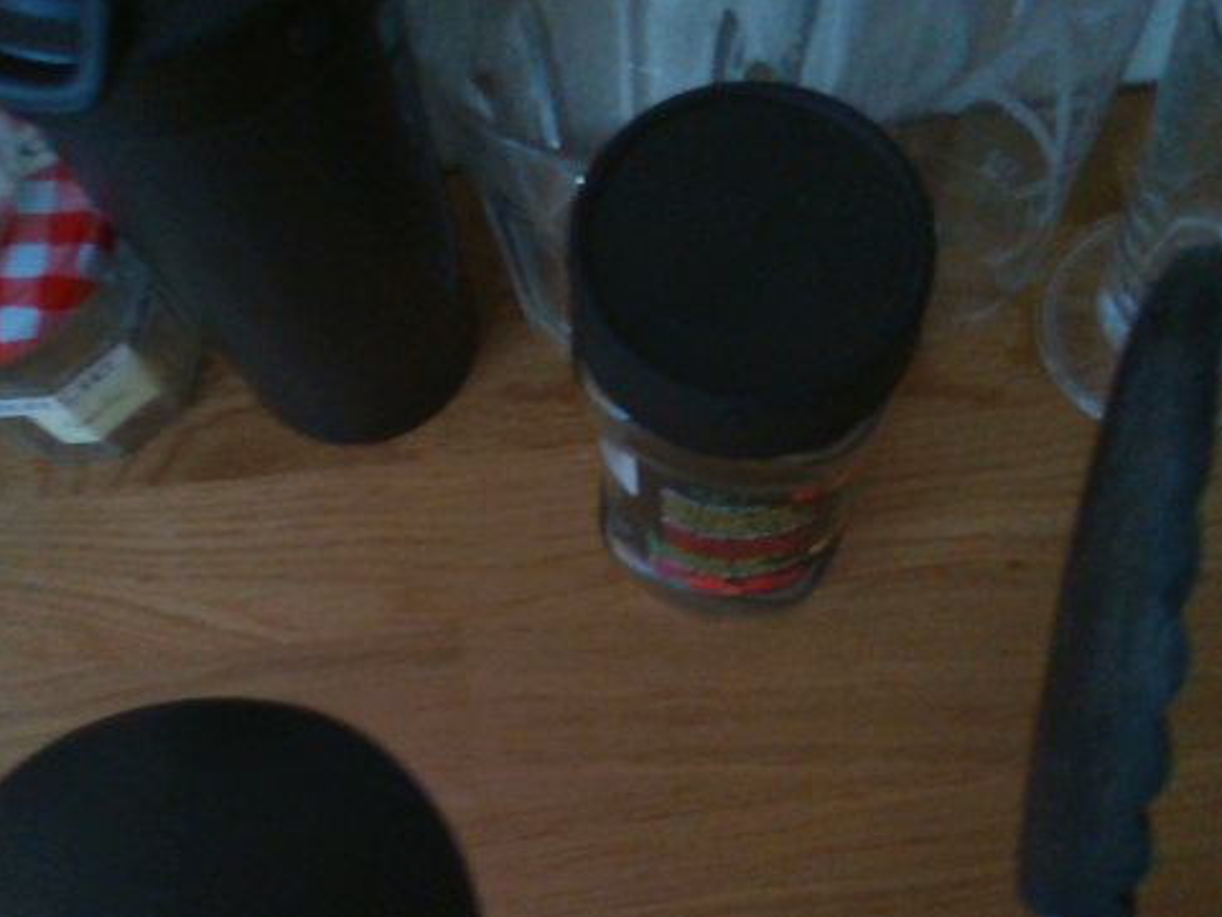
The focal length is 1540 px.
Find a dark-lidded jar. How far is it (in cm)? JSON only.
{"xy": [749, 225], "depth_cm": 27.8}
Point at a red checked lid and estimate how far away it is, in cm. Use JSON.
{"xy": [3, 309], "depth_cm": 36.1}
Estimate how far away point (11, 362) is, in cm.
37.6
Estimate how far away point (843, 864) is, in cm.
40.8
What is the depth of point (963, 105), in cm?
34.7
